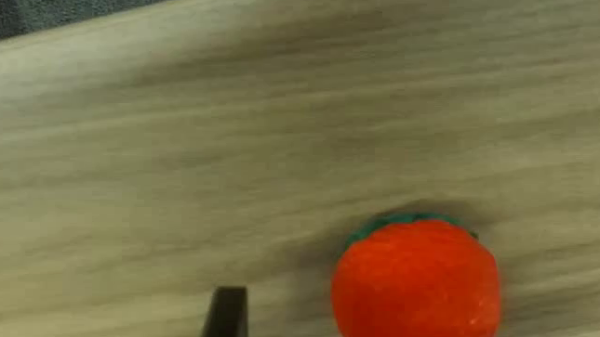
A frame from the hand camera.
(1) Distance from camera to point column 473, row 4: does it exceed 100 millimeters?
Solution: Yes.
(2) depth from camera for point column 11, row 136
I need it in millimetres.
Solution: 190 millimeters.
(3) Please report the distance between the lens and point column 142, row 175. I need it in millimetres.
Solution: 195 millimeters.
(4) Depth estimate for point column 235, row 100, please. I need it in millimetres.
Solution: 189 millimeters.
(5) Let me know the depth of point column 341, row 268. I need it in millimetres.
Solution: 178 millimeters.
